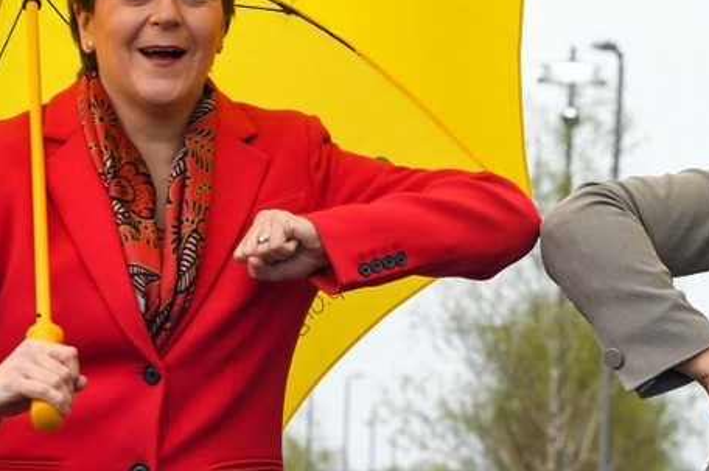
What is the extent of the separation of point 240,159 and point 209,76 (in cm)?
45

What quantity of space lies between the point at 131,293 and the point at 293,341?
324mm

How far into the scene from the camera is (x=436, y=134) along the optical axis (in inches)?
176

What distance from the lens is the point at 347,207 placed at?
3817 millimetres

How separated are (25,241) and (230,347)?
1.16ft

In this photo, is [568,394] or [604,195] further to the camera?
[568,394]

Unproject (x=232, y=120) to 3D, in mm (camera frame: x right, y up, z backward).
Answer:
(-198, 187, -3977)

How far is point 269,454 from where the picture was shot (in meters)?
3.85

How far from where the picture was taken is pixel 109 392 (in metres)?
3.73

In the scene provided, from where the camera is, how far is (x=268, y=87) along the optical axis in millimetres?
4576

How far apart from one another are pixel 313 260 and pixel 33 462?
0.52 meters

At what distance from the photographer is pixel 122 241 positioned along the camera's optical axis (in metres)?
3.78

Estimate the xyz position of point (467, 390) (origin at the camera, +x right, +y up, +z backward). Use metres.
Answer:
(2.45, -3.38, -52.80)

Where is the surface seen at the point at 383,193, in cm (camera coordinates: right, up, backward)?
(5, 7, -400)

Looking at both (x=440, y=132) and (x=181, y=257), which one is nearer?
(x=181, y=257)

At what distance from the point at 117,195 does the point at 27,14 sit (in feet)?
1.86

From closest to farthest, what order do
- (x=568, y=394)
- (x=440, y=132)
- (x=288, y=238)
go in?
(x=288, y=238) → (x=440, y=132) → (x=568, y=394)

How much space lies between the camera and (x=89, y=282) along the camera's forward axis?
148 inches

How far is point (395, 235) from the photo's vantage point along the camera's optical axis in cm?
380

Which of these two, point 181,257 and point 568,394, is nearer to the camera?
point 181,257

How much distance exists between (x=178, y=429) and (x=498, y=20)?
3.87 feet

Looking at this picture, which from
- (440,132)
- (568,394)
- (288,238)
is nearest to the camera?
(288,238)

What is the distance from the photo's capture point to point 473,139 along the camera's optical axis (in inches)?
174
